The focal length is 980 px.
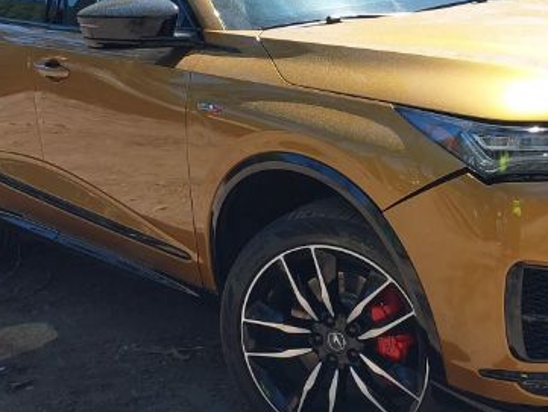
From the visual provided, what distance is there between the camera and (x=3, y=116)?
4597 millimetres

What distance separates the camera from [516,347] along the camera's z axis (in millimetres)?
2582

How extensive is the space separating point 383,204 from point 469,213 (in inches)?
11.5

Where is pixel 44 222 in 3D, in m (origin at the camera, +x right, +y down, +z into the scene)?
(-1.04, 0.07, 4.54)

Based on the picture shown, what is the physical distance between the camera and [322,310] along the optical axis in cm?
312

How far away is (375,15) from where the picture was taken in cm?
348

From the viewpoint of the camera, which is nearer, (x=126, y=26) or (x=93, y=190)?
(x=126, y=26)

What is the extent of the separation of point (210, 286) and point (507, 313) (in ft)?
4.41

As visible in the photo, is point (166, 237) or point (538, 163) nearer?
point (538, 163)

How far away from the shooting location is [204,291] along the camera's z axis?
3.66 meters

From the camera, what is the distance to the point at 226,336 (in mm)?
3359

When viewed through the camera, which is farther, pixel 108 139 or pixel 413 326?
pixel 108 139

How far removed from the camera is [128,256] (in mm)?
4029

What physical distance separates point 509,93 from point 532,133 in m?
0.15

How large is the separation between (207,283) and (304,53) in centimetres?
98

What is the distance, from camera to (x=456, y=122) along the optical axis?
2.59 m

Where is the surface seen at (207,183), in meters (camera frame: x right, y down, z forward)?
(-0.23, -0.08, 3.40)

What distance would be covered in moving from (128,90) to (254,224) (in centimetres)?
73

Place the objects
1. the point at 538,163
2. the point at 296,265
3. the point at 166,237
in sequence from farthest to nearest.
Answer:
1. the point at 166,237
2. the point at 296,265
3. the point at 538,163

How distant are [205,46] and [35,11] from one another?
4.39 ft

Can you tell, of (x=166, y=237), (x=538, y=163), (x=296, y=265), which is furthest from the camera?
(x=166, y=237)

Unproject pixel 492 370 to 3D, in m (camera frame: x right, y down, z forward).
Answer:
(0.59, 0.44, 2.63)

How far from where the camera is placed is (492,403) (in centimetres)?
267
